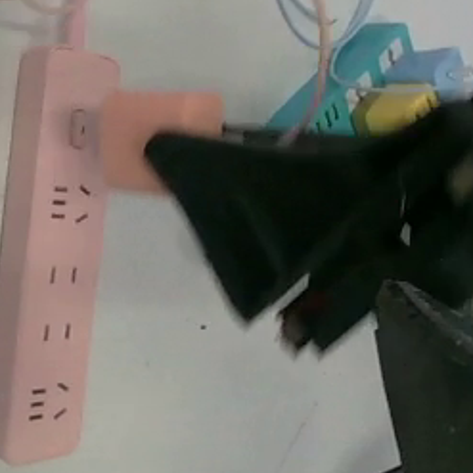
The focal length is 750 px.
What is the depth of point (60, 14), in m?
0.377
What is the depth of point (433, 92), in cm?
50.8
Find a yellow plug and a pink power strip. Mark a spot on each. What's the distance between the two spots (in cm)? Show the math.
Yellow plug: pixel (389, 104), depth ≈ 50.5 cm
Pink power strip: pixel (52, 226), depth ≈ 35.5 cm
Offset in the image plane ≈ 21.4 cm
Depth offset = 50.5 − 35.5 = 15.0 cm
Distance = √(offset in the image plane² + depth offset²) = √(21.4² + 15.0²) = 26.1 cm
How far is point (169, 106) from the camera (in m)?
0.284
